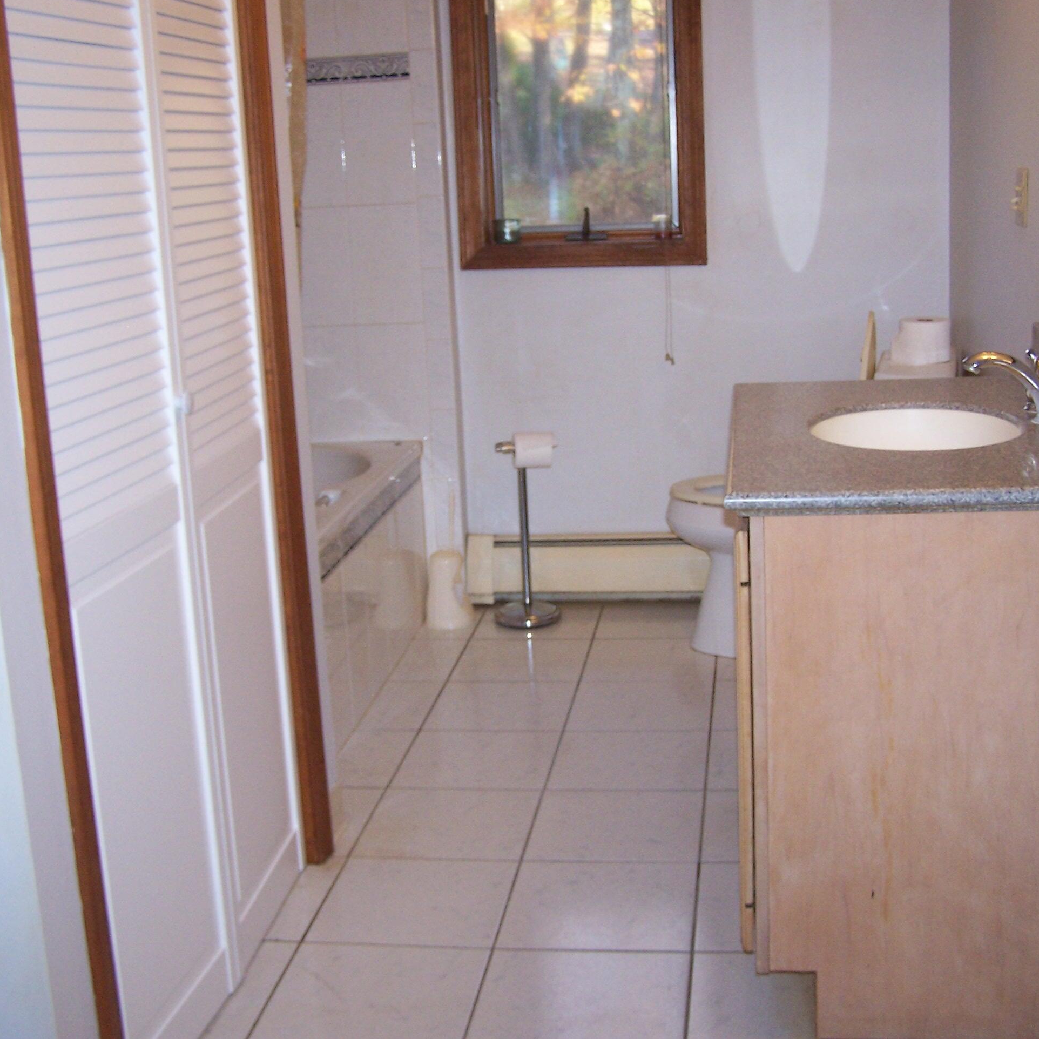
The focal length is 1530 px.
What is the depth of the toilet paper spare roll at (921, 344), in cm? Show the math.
Endpoints: (892, 344), (951, 344)
Actual span: about 14.3 cm
Apparent span = 951 - 892 = 59 px
Depth = focal length * actual span / apparent span = 1530 * 14.3 / 59 = 370.8 cm
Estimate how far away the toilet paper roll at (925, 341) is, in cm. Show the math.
Endpoints: (892, 343), (950, 343)
Actual span: about 14.3 cm
Apparent span = 950 - 892 = 58 px
Depth = focal length * actual span / apparent span = 1530 * 14.3 / 58 = 377.2 cm
